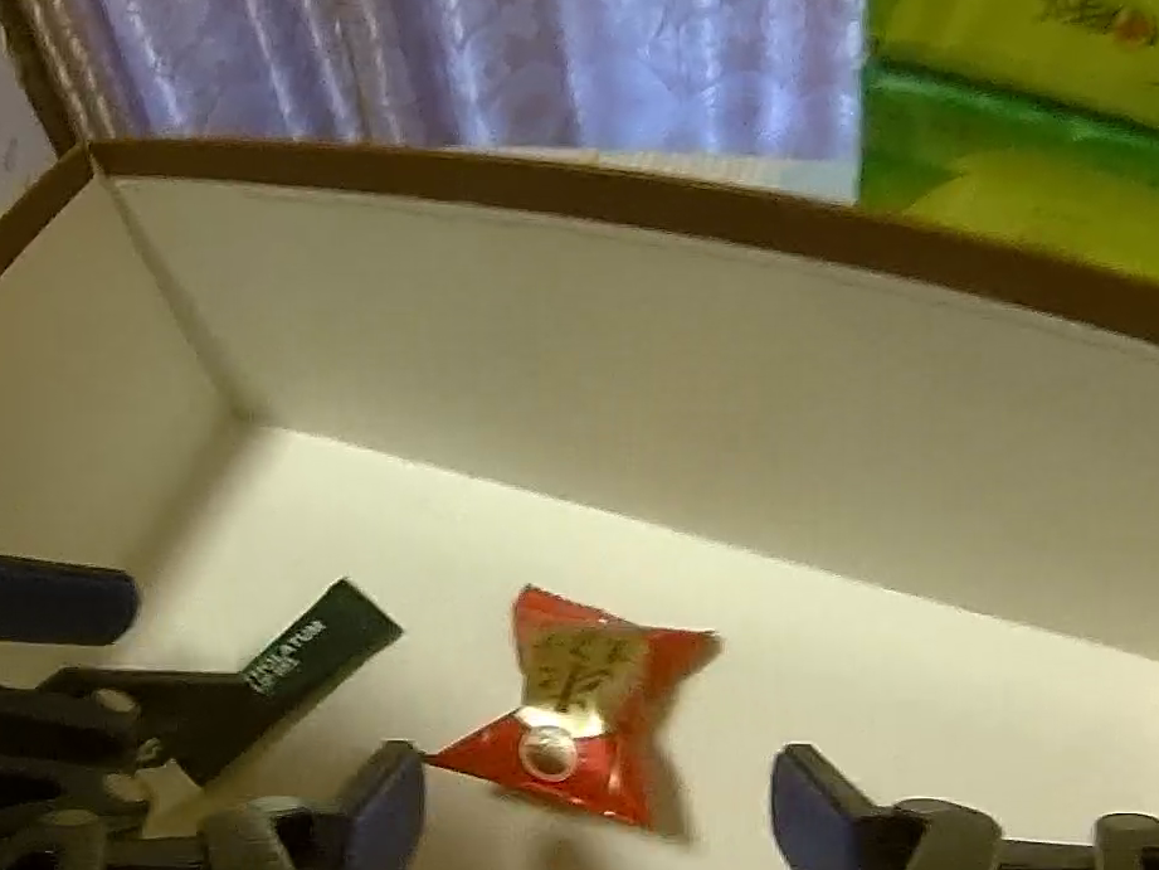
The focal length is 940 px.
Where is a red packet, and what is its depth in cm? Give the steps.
Position in the image: (602, 675)
Edges: (543, 797), (601, 611)
Apparent span = √((601 - 543)² + (797 - 611)²) = 195 px
Physical span ≈ 4.7 cm
Distance from the camera = focal length · physical span / apparent span = 940 · 4.7 / 195 = 22.7 cm
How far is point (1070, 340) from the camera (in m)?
0.15
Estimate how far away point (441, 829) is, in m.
0.21
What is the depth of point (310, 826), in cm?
9.6
